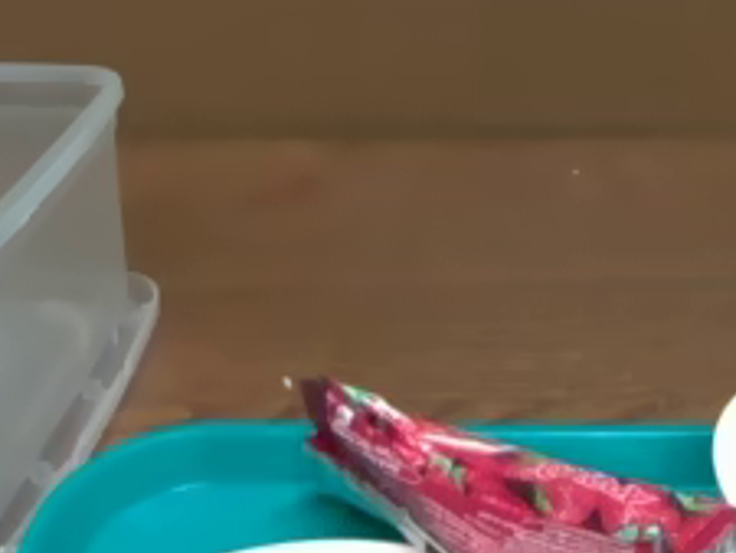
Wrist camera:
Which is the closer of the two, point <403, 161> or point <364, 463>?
point <364, 463>
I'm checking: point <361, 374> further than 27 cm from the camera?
yes
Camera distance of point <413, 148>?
60.2 cm
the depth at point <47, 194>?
32.9 cm
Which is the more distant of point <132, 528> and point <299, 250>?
point <299, 250>
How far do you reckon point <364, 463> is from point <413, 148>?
32.4 cm
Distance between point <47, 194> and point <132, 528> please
10.8 cm
